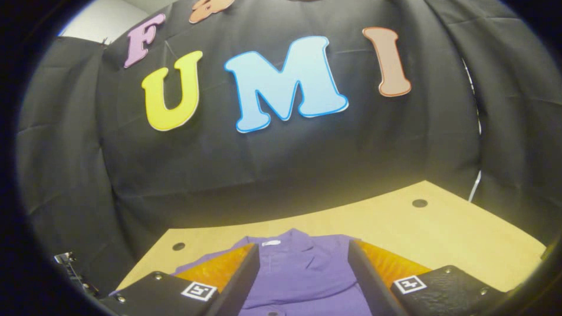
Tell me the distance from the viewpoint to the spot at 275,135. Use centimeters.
61 cm, roughly.
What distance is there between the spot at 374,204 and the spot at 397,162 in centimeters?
Just about 20 cm.
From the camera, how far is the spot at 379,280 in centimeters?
About 7 cm from the camera.
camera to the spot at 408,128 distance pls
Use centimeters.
Depth: 57 cm.
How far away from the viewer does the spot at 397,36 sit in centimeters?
Depth: 48 cm.
